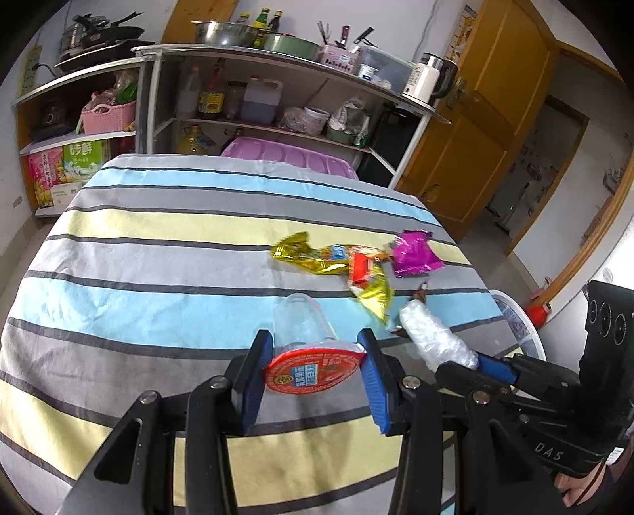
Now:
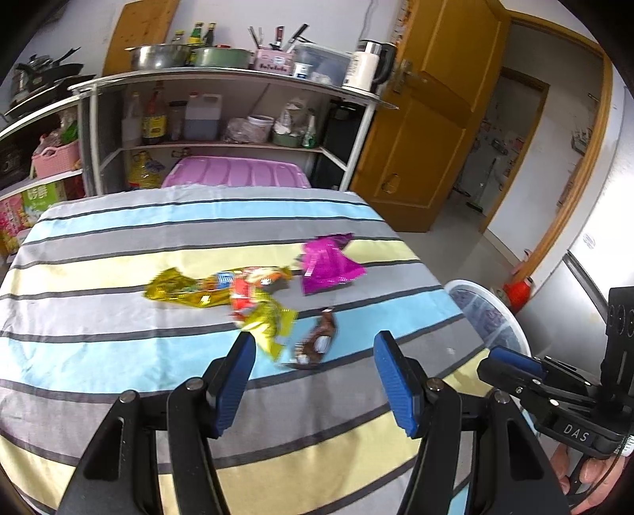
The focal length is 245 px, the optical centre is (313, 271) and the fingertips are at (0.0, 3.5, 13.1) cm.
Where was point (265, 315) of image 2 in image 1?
[382, 286]
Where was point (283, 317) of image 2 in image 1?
[389, 291]
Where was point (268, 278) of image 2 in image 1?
[378, 257]
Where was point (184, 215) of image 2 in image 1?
[278, 189]
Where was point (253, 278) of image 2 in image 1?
[364, 255]
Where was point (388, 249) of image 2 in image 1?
[449, 252]
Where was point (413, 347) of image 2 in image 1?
[471, 333]
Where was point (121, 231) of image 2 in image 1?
[214, 191]
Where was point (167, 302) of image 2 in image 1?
[288, 264]
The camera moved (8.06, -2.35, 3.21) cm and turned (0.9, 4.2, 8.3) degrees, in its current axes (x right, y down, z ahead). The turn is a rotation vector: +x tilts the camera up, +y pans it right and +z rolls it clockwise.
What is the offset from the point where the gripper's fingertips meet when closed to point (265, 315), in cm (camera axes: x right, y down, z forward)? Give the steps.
In image 1: (382, 286)
Lens distortion: small
Corrected for the turn = (382, 286) rotated by (-0.9, -4.2, -8.3) degrees = (365, 281)
Parallax in x = 365 - 265 = 100 px
Pixels from centre = 365 - 313 = 52 px
Depth = (focal length × move right - pixels from centre × move ahead) / parallax = (245 × 8.06 - 52 × 3.21) / 100 = (1974.7 - 166.92) / 100 = 1807.78 / 100 = 18.1 cm
Right of the camera = (x - centre x) × depth / focal length = (265 - 313) × 18.1 / 245 = -3.5 cm
Down from the camera = (y - centre y) × depth / focal length = (315 - 271) × 18.1 / 245 = 3.3 cm
From the fingertips = (right, down, depth) - fingertips = (-3.5, 3.3, 18.1) - (0.0, 3.5, 13.1) = (-3.5, -0.2, 5.0) cm
Would the fingertips close on that exact spot? no
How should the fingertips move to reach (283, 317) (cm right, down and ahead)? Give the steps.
In image 1: (389, 291)
Lens distortion: small
Corrected for the turn = (389, 291) rotated by (-0.9, -4.2, -8.3) degrees = (372, 285)
Parallax in x = 372 - 283 = 89 px
Pixels from centre = 372 - 313 = 59 px
Depth = (focal length × move right - pixels from centre × move ahead) / parallax = (245 × 8.06 - 59 × 3.21) / 89 = (1974.7 - 189.39) / 89 = 1785.31 / 89 = 20.1 cm
Right of the camera = (x - centre x) × depth / focal length = (283 - 313) × 20.1 / 245 = -2.5 cm
Down from the camera = (y - centre y) × depth / focal length = (317 - 271) × 20.1 / 245 = 3.8 cm
From the fingertips = (right, down, depth) - fingertips = (-2.5, 3.8, 20.1) - (0.0, 3.5, 13.1) = (-2.5, 0.3, 7.0) cm
Would the fingertips close on that exact spot? no
